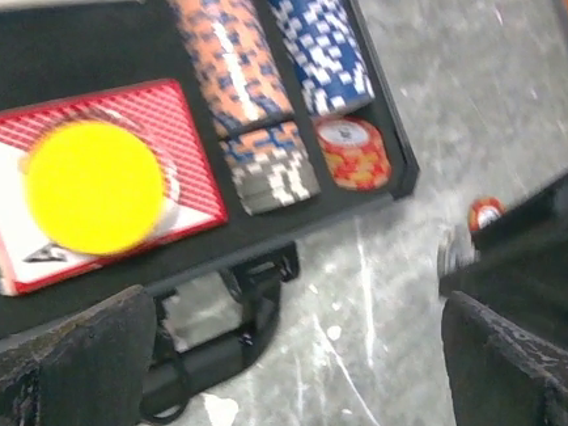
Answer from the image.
**Question:** Measure the width of the yellow disc from the image. (Unit: inches) Roughly is fine.
**Answer:** 2 in

**Question:** Of the yellow disc and the case handle, which one is farther from the camera?
**Answer:** the case handle

**Question:** what depth is the red deck at
(Unit: inches) Roughly is fine.
**Answer:** 10 in

